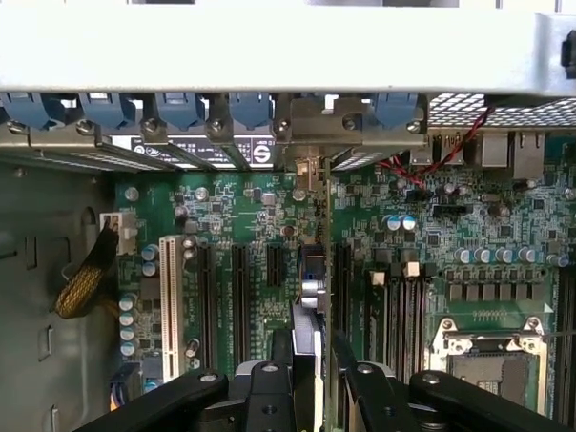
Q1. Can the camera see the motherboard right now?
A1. yes

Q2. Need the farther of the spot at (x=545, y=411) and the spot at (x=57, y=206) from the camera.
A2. spot at (x=545, y=411)

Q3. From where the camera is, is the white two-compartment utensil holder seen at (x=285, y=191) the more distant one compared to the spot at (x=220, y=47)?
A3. not in view

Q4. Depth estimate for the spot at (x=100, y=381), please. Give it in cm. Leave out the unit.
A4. 21.2

